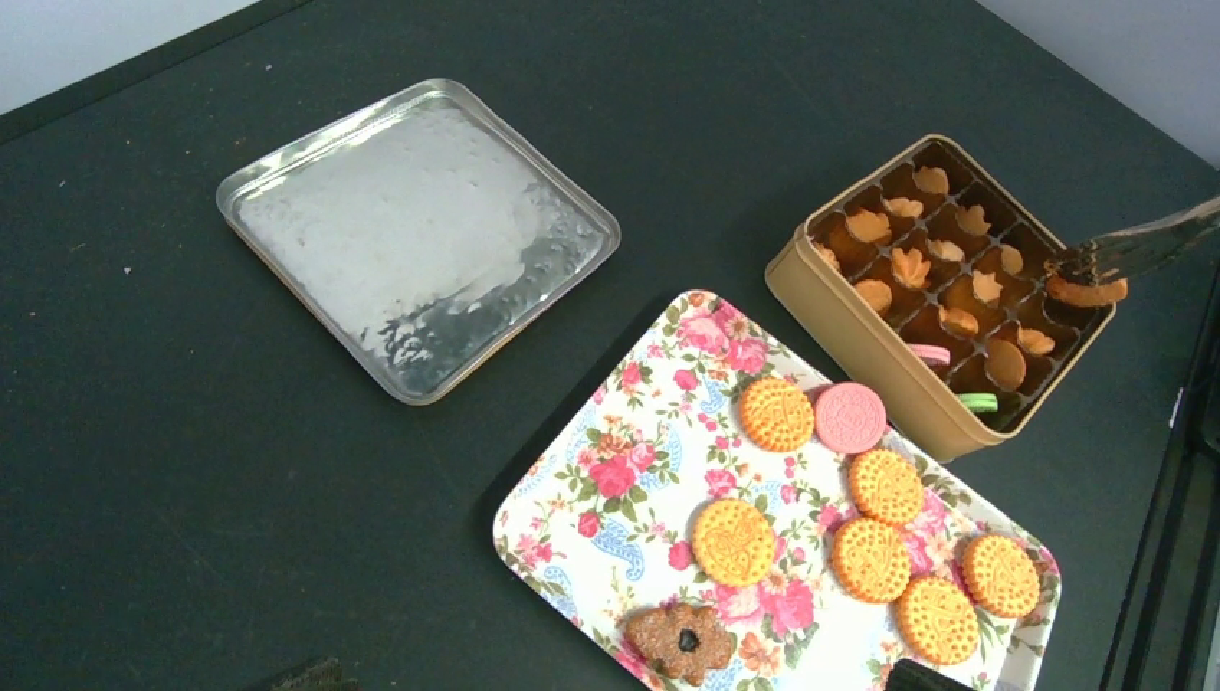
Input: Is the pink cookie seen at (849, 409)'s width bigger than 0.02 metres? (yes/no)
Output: yes
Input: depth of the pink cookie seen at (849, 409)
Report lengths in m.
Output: 0.39 metres
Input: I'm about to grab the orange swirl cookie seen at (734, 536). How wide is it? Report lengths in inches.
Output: 2 inches
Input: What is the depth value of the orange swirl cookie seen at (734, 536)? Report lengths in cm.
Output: 35 centimetres
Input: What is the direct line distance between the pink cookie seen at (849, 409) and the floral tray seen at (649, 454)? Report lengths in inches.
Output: 5 inches
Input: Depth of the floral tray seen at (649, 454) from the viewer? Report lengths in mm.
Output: 367 millimetres
